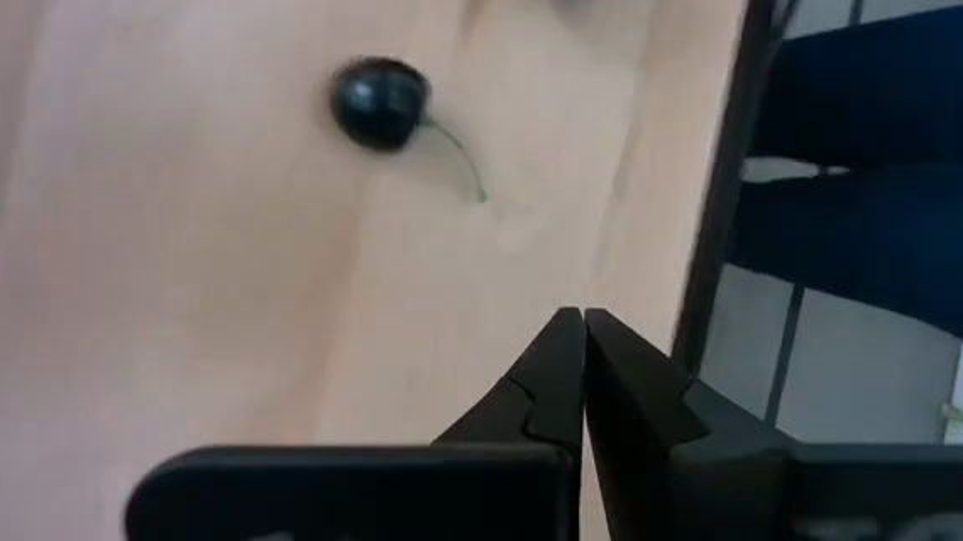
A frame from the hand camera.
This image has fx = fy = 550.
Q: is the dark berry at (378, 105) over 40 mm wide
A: No
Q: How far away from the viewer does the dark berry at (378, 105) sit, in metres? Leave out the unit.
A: 0.137
